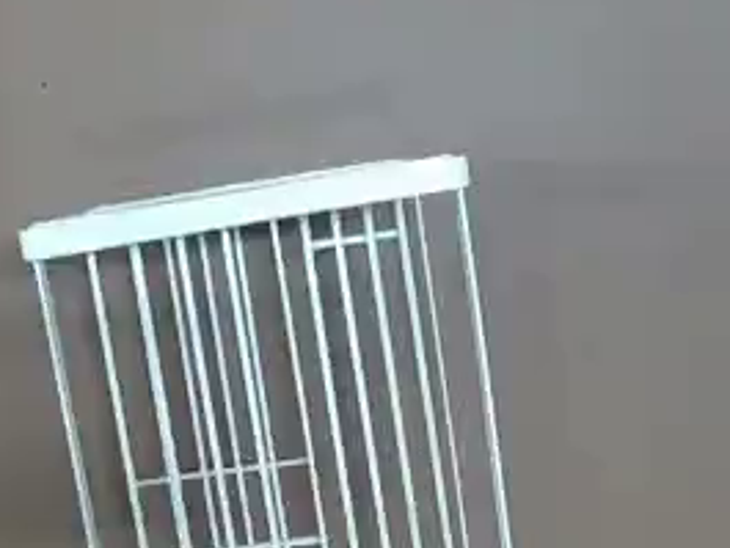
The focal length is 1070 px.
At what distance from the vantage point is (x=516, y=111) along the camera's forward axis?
0.598 m

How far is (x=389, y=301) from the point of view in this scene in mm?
600

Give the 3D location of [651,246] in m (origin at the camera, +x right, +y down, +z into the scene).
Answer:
(0.157, -0.015, 0.612)

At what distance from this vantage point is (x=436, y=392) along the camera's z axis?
60.8cm

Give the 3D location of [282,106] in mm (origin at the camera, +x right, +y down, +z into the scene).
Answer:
(-46, -92, 585)

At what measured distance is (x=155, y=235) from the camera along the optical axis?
16.00 inches

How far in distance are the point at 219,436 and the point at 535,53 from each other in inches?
10.76

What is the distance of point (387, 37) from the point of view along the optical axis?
0.587m

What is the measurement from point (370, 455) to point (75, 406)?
0.167 meters

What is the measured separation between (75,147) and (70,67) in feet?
0.142

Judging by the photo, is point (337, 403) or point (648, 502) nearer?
point (337, 403)

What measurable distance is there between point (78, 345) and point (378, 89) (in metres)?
0.219

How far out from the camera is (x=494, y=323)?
60.8 centimetres

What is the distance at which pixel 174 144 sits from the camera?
1.907 ft

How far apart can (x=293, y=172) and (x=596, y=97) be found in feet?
0.559

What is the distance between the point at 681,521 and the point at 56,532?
0.359 metres

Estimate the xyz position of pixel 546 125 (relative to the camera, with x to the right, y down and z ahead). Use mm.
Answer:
(98, -81, 600)

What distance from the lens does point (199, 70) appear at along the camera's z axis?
579 mm

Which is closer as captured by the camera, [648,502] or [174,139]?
[174,139]

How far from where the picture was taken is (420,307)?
1.974 feet

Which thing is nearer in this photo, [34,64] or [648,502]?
[34,64]
